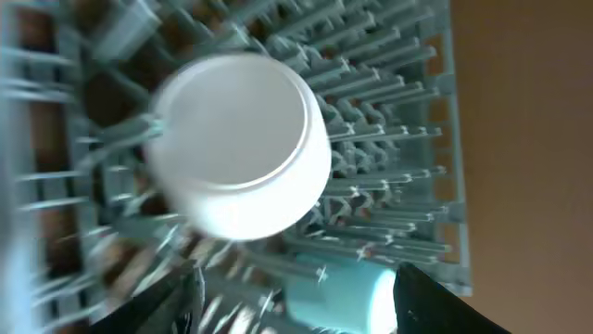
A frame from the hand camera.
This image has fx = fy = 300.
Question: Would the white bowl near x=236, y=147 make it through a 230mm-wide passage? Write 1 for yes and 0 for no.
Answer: 1

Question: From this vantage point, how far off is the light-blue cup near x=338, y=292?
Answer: 24.6cm

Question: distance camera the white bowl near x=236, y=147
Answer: 15.6cm

